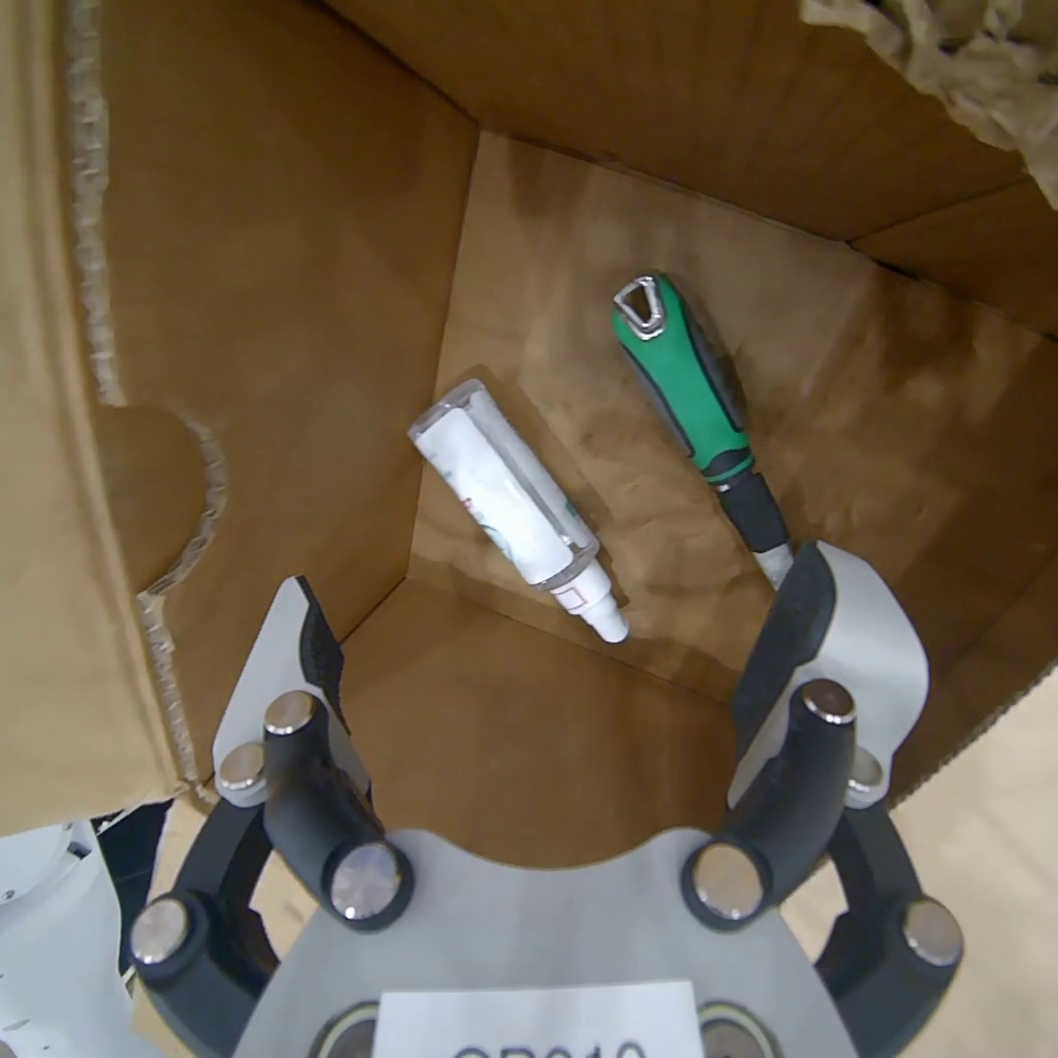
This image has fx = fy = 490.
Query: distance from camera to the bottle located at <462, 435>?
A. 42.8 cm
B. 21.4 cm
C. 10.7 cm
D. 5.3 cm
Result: B
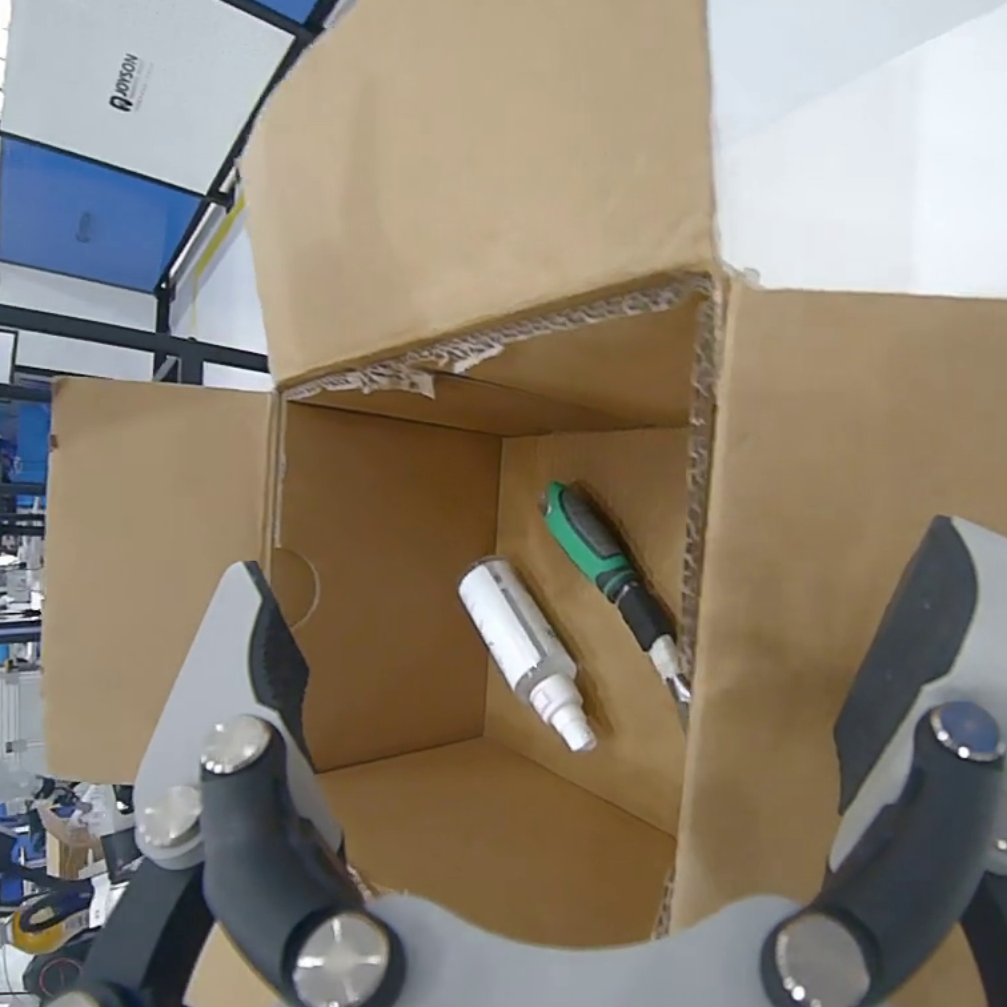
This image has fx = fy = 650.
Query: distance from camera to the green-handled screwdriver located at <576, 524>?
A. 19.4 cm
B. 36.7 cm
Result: B
